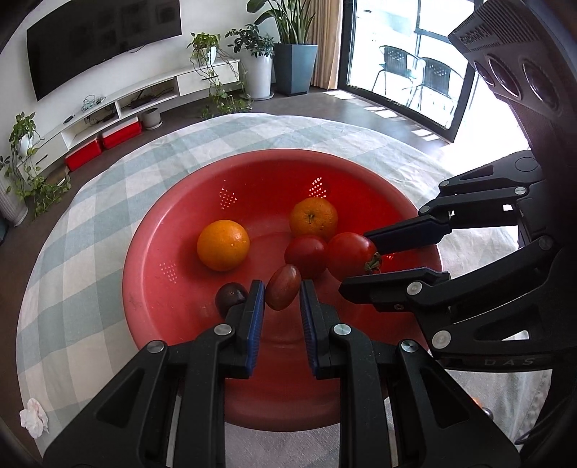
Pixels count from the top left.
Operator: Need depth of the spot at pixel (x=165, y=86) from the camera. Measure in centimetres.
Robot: 142 centimetres
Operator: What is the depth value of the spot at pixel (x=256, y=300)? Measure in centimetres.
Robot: 10 centimetres
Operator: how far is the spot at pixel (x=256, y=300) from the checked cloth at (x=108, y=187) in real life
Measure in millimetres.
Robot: 303 millimetres
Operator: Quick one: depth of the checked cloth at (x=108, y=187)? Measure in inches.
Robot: 10 inches
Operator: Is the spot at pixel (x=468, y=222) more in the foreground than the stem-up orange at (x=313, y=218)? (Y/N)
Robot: Y
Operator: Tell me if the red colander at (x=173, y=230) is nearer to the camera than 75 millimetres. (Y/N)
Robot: N
